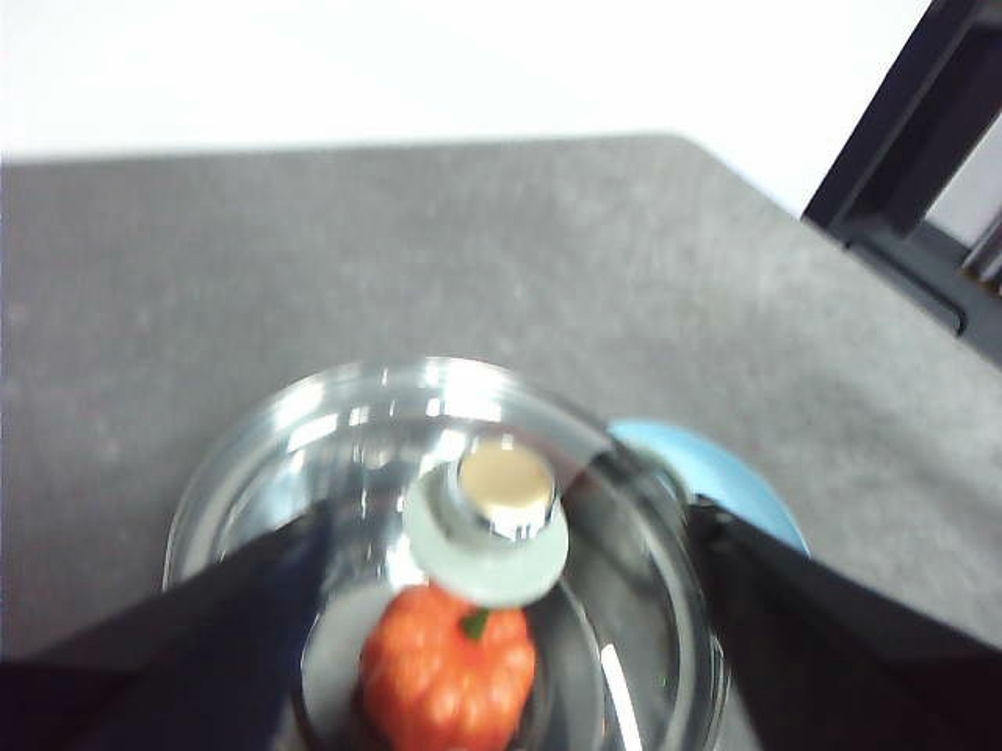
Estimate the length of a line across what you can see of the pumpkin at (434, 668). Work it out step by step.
Real size ≈ 7.7 cm
Edges: (360, 668), (534, 668)
Apparent size = 534 - 360 = 174 px
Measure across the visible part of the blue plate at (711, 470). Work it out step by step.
Real size ≈ 15.6 cm
Edges: (622, 421), (793, 519)
Apparent size = sqrt((793 - 622)^2 + (519 - 421)^2) = 197 px
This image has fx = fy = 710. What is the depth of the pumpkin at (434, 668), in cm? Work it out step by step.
Depth = focal length * real size / apparent size = 710 * 7.7 / 174 = 31.4 cm
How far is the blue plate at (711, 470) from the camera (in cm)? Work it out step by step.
Depth = focal length * real size / apparent size = 710 * 15.6 / 197 = 56.2 cm
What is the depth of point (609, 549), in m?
0.386
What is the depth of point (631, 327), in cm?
73.2
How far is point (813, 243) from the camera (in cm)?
101.2
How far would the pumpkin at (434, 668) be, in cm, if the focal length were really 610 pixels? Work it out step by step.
Depth = focal length * real size / apparent size = 610 * 7.7 / 174 = 27.0 cm
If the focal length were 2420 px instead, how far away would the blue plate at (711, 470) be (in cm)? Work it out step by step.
Depth = focal length * real size / apparent size = 2420 * 15.6 / 197 = 191.6 cm
